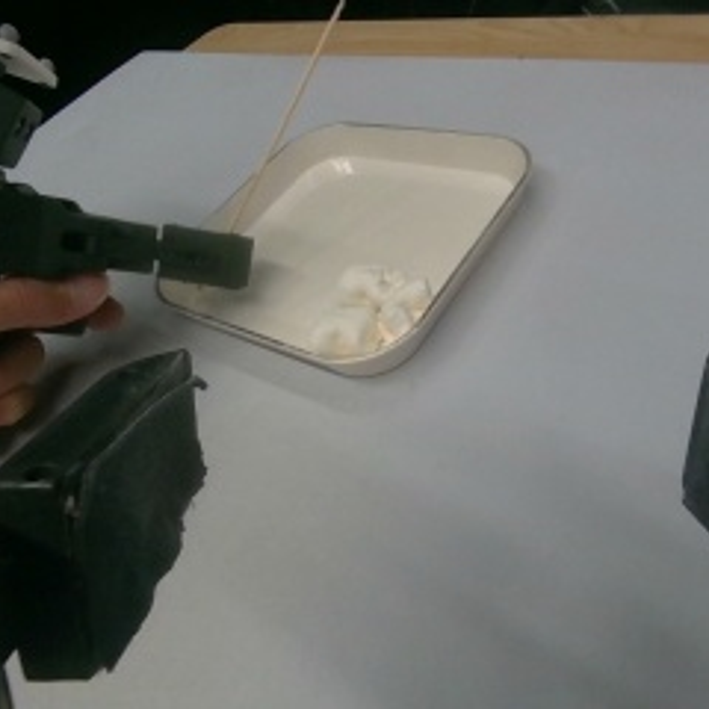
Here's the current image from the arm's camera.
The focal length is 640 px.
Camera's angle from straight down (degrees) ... 45
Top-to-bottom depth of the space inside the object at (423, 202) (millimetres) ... 17
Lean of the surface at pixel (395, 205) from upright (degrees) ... 90
